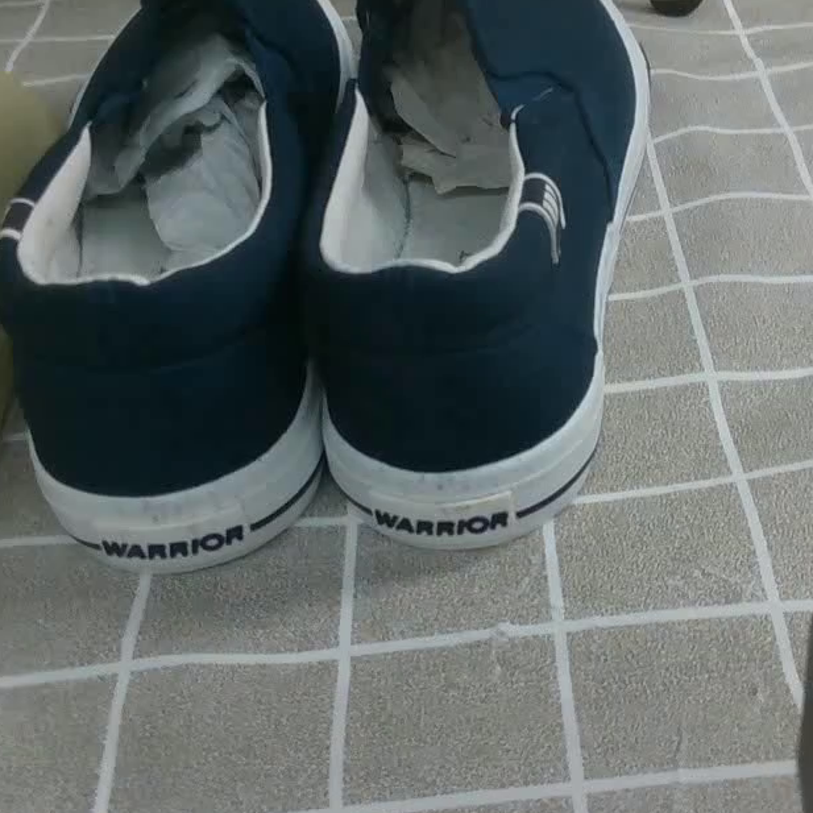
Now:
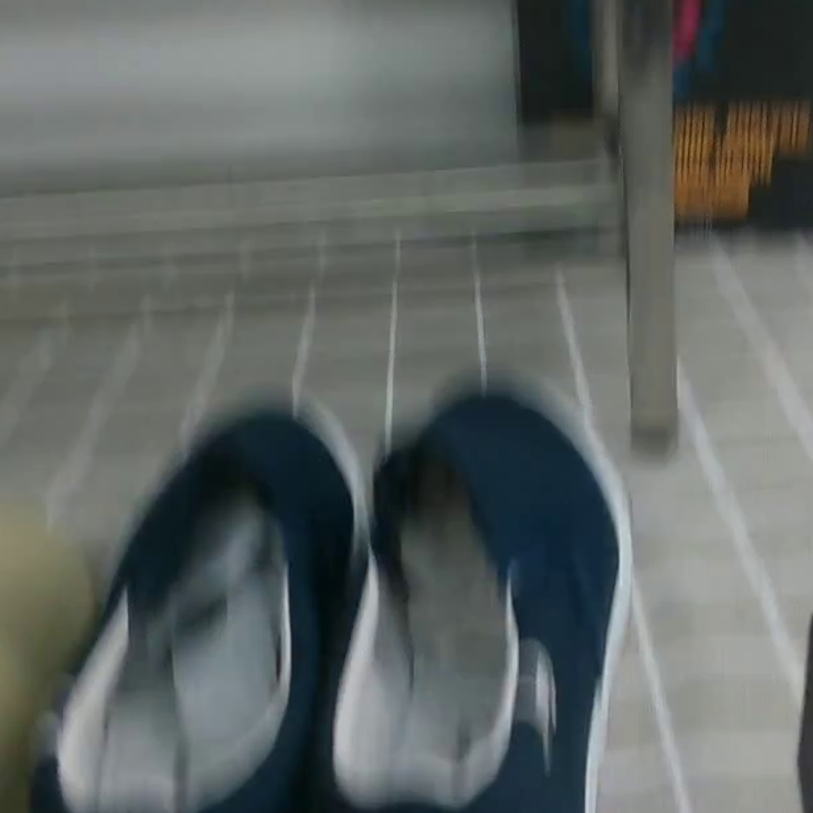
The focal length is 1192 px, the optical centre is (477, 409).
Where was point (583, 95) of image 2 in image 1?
out of view
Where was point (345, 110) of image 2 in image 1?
out of view
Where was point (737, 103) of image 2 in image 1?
out of view
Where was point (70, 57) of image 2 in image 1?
out of view
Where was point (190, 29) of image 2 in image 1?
out of view
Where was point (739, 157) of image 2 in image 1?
out of view
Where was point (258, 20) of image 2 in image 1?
out of view
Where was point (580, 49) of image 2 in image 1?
out of view
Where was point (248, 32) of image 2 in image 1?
out of view
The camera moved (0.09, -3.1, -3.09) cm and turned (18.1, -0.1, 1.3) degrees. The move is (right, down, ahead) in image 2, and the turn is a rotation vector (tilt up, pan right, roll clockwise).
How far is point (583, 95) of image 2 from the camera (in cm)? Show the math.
Match in image 1: out of view, so can't triangulate
Estimated depth ≈ 80.5 cm
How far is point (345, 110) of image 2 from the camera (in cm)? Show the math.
Match in image 1: out of view, so can't triangulate
Estimated depth ≈ 83.7 cm
